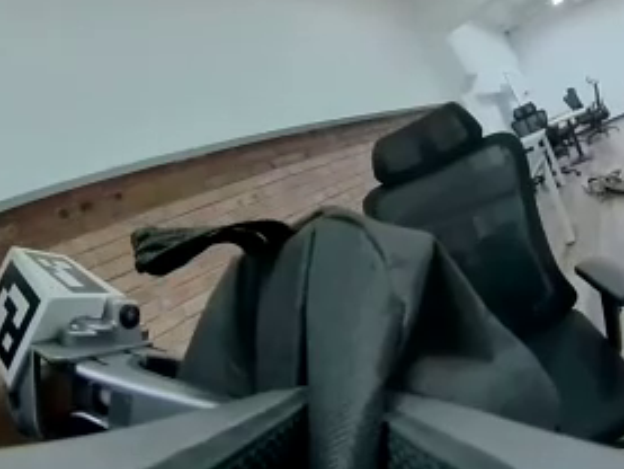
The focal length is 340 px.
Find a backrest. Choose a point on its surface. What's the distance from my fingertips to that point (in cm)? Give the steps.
Where the fingertips would meet: pixel (319, 370), depth ≈ 10.7 cm
Backrest: pixel (451, 183), depth ≈ 99.7 cm
Forward = object depth - fingertip depth = 99.7 - 10.7 = 89.0 cm
Right of the fingertips ≈ 34.3 cm
Down from the fingertips ≈ -13.4 cm
Total distance = √(forward² + right² + down²) = √(89.0² + 34.3² + (-13.4)²) = 96.3 cm
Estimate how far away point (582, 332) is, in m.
0.748
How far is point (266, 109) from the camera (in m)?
1.431
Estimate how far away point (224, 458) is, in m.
0.064
